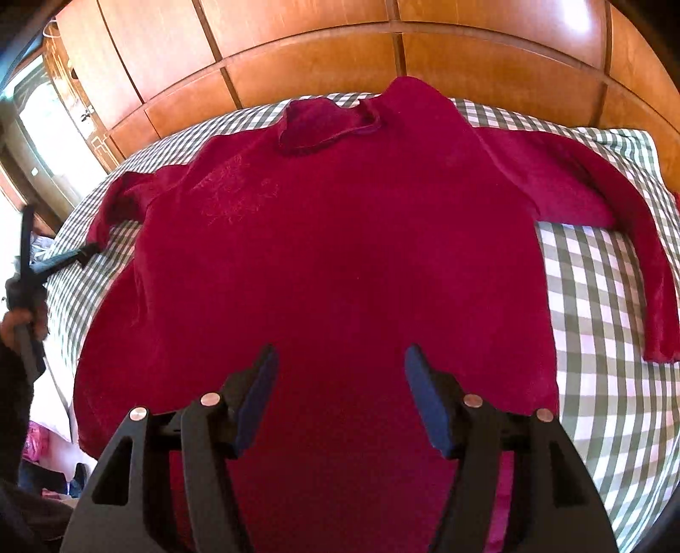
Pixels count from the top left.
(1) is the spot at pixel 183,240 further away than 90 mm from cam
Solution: yep
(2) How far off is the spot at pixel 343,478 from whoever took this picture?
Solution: It's roughly 11.1 cm from the lens.
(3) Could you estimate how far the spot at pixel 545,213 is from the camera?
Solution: About 17.1 cm.
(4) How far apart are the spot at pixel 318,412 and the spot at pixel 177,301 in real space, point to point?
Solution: Estimated: 14.4 cm.
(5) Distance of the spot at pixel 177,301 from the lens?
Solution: 18.6 cm.
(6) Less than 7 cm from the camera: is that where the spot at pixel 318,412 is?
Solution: nope
